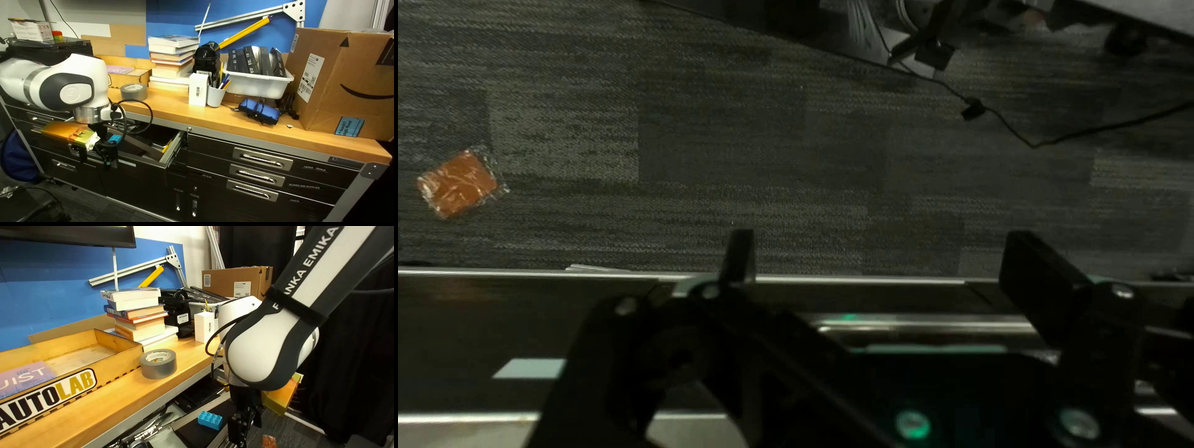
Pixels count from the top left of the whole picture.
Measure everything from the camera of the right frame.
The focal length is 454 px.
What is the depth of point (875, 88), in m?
0.869
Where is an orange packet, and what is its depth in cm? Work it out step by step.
Pixel: (459, 183)
Opposite edges: (425, 202), (494, 167)
Span in the image = sqrt((494 - 425)^2 + (202 - 167)^2) = 77 px
Physical span ≈ 15.3 cm
Depth = focal length * physical span / span in the image = 454 * 15.3 / 77 = 90.2 cm
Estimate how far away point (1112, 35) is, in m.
0.858
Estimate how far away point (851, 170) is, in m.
0.902
